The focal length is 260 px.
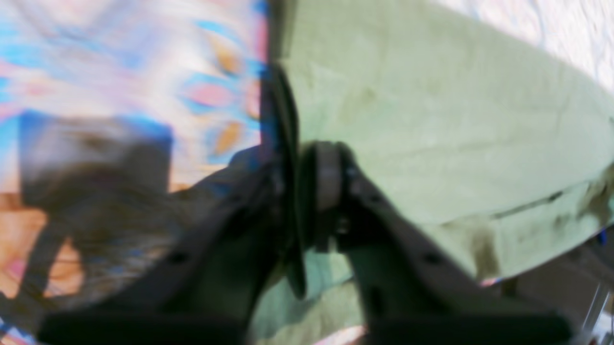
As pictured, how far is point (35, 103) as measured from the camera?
84mm

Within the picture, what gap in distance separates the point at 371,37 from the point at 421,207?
0.107m

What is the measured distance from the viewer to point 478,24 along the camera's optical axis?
0.556ft

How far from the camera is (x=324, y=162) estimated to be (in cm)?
9.9

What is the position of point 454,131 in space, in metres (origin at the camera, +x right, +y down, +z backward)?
(0.094, -0.029, -0.171)

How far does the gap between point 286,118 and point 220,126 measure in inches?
1.12

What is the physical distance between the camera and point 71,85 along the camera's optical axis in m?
0.087

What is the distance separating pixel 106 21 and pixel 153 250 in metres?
0.088

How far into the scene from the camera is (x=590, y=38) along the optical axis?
0.246m

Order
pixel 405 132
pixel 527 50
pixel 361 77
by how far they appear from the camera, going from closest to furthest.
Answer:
1. pixel 361 77
2. pixel 405 132
3. pixel 527 50

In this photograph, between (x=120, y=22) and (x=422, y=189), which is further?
(x=422, y=189)

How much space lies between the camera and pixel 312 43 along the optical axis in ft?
0.404

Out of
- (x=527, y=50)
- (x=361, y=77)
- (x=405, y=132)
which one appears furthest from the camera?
(x=527, y=50)

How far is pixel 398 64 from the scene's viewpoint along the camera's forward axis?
141 mm

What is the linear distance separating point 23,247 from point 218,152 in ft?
0.250

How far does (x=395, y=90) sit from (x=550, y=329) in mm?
126

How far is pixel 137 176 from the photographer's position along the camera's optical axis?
102 millimetres

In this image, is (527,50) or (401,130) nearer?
(401,130)

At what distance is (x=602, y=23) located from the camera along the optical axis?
251 millimetres

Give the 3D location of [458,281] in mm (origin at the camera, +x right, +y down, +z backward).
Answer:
(32, 23, -57)

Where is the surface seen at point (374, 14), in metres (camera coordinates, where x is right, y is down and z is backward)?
(0.032, -0.084, -0.135)

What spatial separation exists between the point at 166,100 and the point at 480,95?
0.618ft
